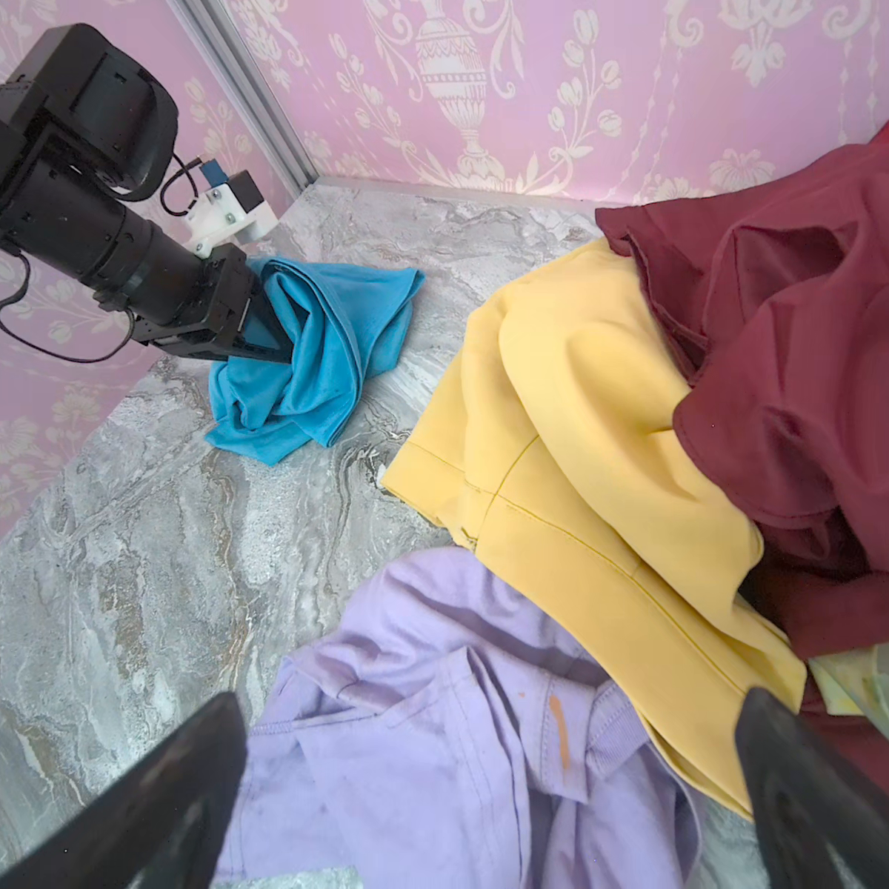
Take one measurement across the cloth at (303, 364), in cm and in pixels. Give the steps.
Physical span ~ 19.9 cm
Edges: (269, 465), (339, 263)
Apparent span = sqrt((339 - 269)**2 + (465 - 263)**2) = 214 px
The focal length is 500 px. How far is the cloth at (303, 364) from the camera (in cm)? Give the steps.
Distance from the camera = focal length * physical span / apparent span = 500 * 19.9 / 214 = 46.5 cm
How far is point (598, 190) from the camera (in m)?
0.516
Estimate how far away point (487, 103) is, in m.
0.504
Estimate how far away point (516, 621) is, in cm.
26.7
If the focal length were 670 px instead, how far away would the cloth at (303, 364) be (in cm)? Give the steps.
Distance from the camera = focal length * physical span / apparent span = 670 * 19.9 / 214 = 62.3 cm
